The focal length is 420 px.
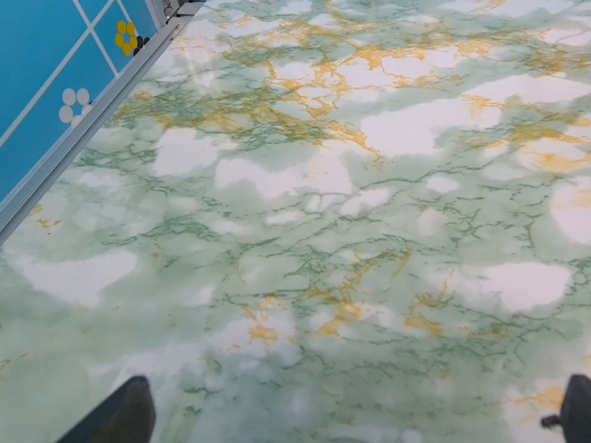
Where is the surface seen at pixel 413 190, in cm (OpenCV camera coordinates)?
(6.9, -1.8, 23.3)

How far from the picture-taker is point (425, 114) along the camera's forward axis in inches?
10.55

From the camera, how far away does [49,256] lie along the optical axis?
25.1cm

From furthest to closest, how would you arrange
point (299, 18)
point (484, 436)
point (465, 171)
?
point (299, 18) > point (465, 171) > point (484, 436)

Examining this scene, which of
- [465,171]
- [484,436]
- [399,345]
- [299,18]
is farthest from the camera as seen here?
[299,18]

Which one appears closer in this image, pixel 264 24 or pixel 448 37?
pixel 448 37

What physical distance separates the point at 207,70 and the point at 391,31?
0.158m

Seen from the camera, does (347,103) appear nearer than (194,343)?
No

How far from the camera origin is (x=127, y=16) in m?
0.413

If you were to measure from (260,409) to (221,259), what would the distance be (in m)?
0.074

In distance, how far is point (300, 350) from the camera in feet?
0.633

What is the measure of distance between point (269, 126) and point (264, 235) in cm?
8.7

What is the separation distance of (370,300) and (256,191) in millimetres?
94

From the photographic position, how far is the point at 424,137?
25.6cm

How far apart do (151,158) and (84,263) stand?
0.076 meters

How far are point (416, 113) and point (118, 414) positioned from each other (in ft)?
0.775

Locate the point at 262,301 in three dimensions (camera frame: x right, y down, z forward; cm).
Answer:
(-1.4, 3.4, 21.0)

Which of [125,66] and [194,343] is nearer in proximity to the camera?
[194,343]

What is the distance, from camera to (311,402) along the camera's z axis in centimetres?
18.0

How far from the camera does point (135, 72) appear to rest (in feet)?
1.273

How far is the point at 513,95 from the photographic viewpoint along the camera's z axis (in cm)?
26.6

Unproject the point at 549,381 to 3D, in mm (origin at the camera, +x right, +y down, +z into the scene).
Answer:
(104, 60, 167)

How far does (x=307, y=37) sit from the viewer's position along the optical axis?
1.149ft
